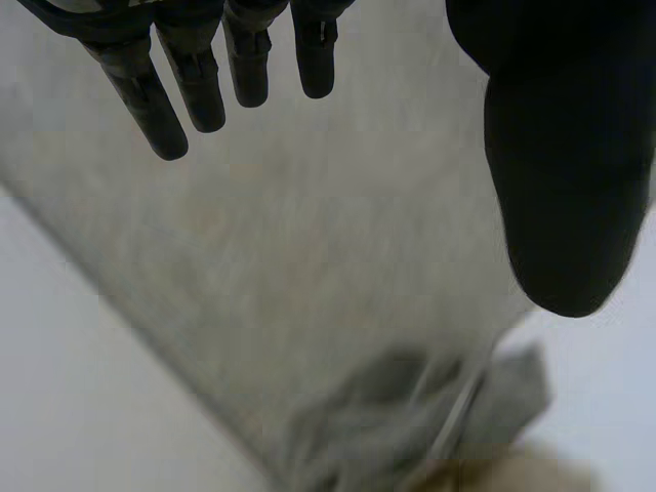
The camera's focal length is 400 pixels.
The z-distance from the camera to pixel (239,273) is 56.9 cm.
Measured in 3D, the distance from pixel (154,290) to pixel (445,315) is 41.8 cm.
Looking through the camera, pixel (276,320) is about 57.4 cm away.
The distance separating pixel (276,320) and pixel (239,273) is roughly 8.5 cm.
